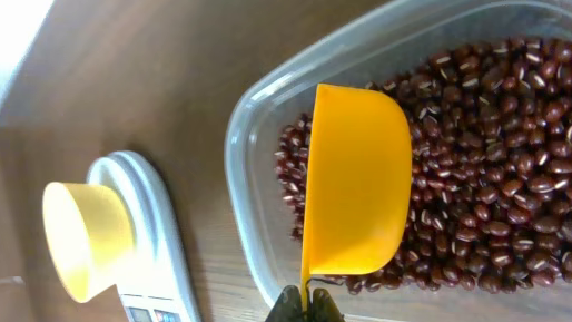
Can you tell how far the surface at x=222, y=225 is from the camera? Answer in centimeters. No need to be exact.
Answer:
32 centimeters.
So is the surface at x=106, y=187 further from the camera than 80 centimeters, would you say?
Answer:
Nope.
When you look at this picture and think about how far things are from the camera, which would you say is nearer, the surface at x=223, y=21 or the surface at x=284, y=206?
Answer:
The surface at x=284, y=206.
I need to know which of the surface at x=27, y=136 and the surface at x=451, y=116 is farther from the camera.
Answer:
The surface at x=27, y=136.
